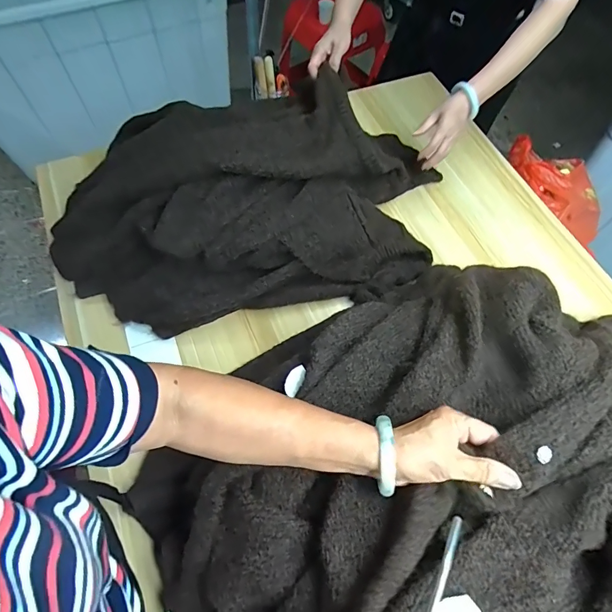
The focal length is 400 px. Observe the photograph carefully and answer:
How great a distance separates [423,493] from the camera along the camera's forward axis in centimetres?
36.0

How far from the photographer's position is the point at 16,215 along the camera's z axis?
153.3 centimetres

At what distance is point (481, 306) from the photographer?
47.3cm

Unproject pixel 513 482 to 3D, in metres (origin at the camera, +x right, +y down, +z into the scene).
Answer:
(0.179, 0.152, 0.344)

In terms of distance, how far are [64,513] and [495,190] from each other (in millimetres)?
913

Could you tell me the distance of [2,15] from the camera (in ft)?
2.946

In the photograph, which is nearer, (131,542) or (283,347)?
(131,542)

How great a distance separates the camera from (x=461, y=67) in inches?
41.29

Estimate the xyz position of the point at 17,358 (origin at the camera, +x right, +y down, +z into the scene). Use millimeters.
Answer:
(-177, 32, 245)

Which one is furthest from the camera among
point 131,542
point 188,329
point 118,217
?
point 188,329

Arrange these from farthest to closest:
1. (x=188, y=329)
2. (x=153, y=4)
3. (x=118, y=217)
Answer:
(x=153, y=4), (x=188, y=329), (x=118, y=217)

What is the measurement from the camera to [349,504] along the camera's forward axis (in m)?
0.391

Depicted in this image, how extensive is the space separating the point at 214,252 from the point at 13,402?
412 millimetres

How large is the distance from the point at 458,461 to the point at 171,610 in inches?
15.11

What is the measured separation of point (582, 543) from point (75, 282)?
0.756 meters

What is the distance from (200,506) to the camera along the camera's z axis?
44.3cm

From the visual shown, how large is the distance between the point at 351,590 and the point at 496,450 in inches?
7.08

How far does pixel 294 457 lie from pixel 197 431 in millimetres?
92

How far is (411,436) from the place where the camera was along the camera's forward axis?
0.359 meters

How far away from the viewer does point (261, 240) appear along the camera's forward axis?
25.29 inches

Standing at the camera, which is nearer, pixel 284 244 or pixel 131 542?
pixel 131 542

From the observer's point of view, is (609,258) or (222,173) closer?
(222,173)

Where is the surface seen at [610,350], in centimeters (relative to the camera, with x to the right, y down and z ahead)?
(32.9, 4.8, 43.3)
